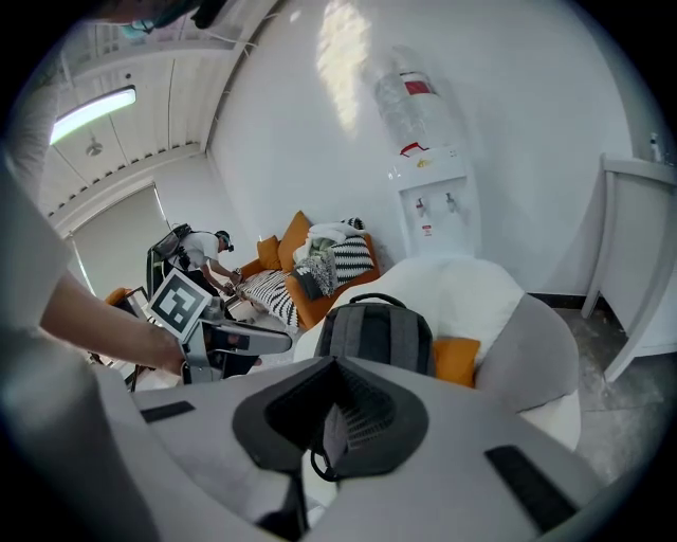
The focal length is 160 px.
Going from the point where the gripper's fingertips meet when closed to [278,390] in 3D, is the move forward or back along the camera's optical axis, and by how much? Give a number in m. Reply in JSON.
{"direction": "back", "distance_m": 0.047}

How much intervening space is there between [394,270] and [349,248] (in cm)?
36.5

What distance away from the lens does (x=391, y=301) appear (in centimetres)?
41.5

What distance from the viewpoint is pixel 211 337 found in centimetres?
16.3

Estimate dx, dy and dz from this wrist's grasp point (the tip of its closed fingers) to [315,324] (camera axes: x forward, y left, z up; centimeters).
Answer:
(67.6, 10.7, -18.6)

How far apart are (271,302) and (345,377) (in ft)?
3.286

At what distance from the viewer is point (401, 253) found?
3.273 ft

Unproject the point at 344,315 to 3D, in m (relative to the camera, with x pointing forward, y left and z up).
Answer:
(0.389, -0.015, -0.097)

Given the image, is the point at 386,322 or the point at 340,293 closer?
the point at 386,322

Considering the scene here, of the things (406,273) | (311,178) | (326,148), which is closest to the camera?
(406,273)

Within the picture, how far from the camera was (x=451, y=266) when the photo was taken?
435 mm

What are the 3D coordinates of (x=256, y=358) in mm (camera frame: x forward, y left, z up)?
(210, 123, -122)

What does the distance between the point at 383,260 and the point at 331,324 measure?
0.821 meters

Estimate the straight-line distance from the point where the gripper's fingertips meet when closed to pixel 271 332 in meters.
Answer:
0.142

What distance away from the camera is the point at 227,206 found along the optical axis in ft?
7.568

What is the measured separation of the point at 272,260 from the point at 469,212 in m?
1.774

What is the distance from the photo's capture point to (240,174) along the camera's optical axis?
167.3 centimetres

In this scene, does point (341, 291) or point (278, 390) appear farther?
point (341, 291)

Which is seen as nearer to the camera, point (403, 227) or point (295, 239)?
point (403, 227)

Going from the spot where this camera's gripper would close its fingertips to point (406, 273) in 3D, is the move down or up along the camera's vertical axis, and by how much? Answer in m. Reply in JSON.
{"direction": "up", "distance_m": 0.065}

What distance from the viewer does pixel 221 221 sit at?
7.450 feet

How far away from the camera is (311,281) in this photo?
0.703m

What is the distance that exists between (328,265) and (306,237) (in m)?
0.554

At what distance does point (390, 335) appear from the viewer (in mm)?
345

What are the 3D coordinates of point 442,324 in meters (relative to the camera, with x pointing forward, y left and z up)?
(0.419, -0.312, -0.142)

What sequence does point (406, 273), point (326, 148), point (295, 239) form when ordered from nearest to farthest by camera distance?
1. point (406, 273)
2. point (326, 148)
3. point (295, 239)

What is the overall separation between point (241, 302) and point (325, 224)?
2258 millimetres
